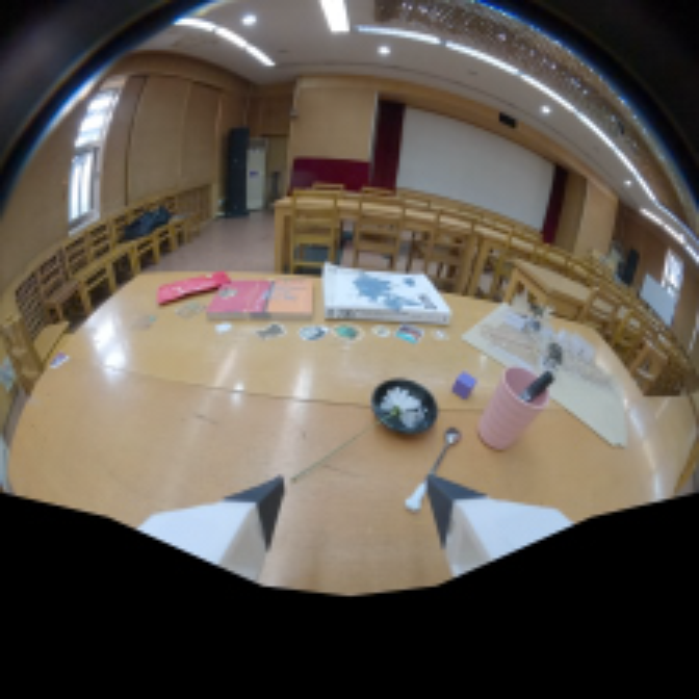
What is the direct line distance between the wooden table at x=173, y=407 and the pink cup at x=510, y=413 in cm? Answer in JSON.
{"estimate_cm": 46.7}
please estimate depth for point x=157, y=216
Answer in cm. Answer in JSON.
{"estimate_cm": 246.8}
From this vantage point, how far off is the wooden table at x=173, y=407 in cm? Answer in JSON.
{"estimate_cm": 33.7}
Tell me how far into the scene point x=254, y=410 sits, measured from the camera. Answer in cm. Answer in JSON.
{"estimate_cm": 35.9}
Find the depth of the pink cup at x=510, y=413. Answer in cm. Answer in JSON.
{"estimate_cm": 29.8}
